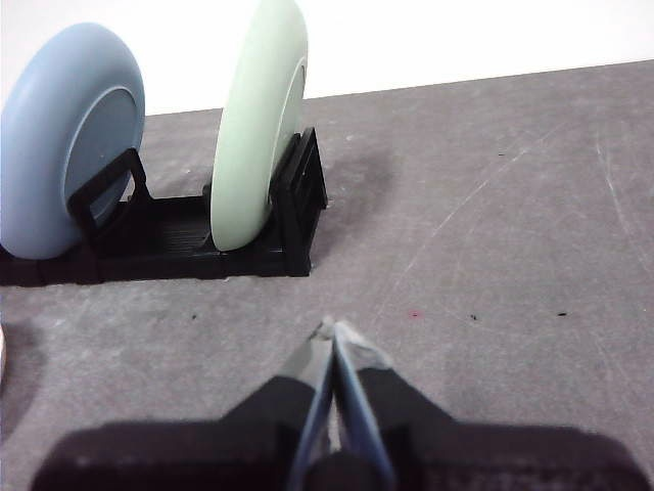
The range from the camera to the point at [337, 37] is 70.2cm.
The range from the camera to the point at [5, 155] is 29.1cm.
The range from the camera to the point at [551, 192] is 40.7cm.
